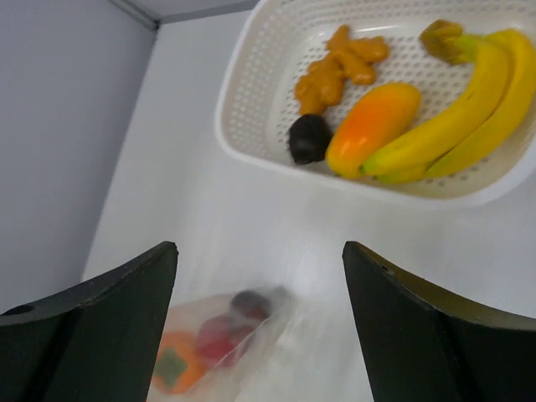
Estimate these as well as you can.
To get the banana sliding toward the orange-yellow fruit seen at (373, 126), which side of it do I hit, left or right, camera view?
Answer: right
With pixel columns counted from the left edge, is the centre column minus the banana's column negative or positive?
Answer: negative
In a left-to-right scan of the image, is the orange-yellow fruit seen at (373, 126) met after or before the midpoint?
Answer: after
